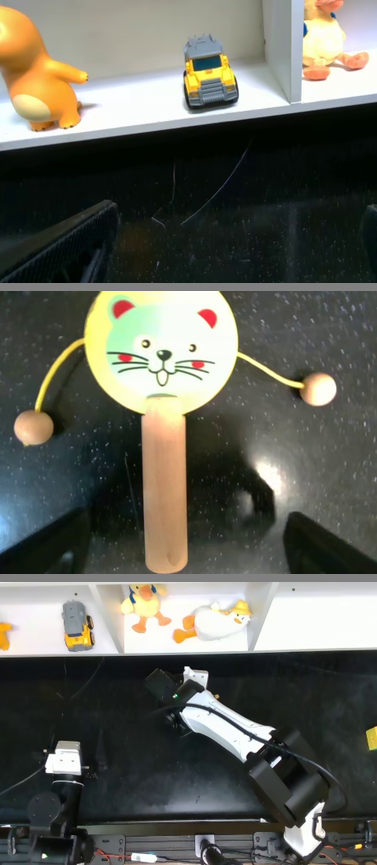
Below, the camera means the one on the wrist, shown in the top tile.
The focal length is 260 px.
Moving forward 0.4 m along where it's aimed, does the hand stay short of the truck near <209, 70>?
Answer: No.
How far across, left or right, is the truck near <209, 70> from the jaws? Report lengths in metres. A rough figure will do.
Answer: 0.03 m to the left.
